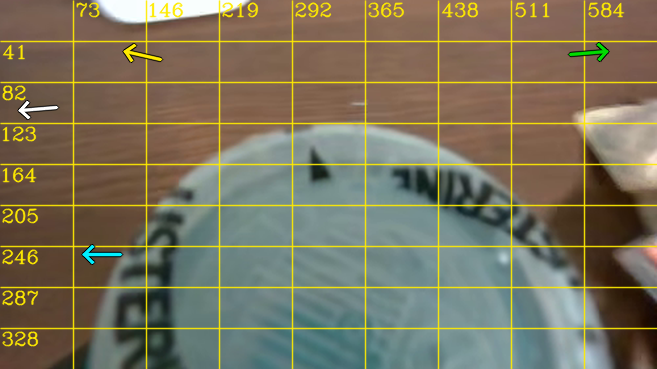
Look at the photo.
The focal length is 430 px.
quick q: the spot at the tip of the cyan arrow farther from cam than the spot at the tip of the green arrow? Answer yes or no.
no

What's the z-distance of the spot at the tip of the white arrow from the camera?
Depth: 21.6 centimeters.

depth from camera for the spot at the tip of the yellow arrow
Approximately 24.0 centimeters.

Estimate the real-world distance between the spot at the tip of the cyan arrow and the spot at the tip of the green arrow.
roughly 33.7 centimeters

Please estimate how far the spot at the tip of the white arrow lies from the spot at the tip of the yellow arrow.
Roughly 6.5 centimeters.

